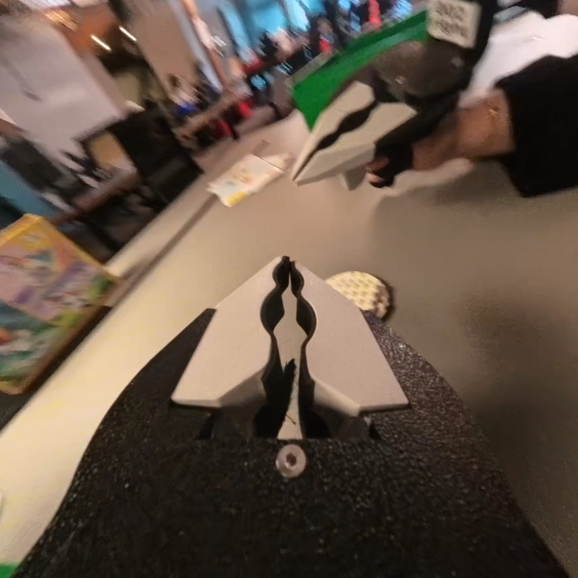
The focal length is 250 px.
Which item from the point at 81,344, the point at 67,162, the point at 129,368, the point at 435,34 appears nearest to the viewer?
the point at 435,34

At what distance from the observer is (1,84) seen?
4.513m

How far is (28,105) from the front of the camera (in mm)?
4809

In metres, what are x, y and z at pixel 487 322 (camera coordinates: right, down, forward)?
(0.128, 0.022, 0.161)

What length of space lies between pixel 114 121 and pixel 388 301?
215.0 cm

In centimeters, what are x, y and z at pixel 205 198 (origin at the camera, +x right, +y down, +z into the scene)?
(-18.8, -20.4, 56.1)

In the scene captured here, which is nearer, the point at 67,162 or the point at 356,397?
the point at 356,397

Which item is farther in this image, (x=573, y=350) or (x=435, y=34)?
(x=435, y=34)

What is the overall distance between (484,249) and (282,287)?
0.176 meters

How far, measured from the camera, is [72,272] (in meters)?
0.366

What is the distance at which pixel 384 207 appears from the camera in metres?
0.281

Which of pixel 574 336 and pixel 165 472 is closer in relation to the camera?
pixel 165 472

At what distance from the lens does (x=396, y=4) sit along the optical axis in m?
3.952

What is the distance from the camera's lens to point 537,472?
0.368ft

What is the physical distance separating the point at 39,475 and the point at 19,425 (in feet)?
0.325

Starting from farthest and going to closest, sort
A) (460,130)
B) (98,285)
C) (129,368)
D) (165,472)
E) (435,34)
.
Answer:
(98,285) > (129,368) > (460,130) > (435,34) > (165,472)

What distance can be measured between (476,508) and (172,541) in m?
0.052

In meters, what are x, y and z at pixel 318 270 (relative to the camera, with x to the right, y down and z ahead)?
(0.031, -0.019, 0.256)

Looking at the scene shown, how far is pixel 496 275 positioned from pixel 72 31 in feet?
27.306

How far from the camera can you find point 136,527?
4.1cm

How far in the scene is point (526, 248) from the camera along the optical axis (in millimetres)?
182

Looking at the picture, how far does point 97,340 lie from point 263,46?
4.933 metres

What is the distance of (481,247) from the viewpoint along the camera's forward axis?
19.8 cm
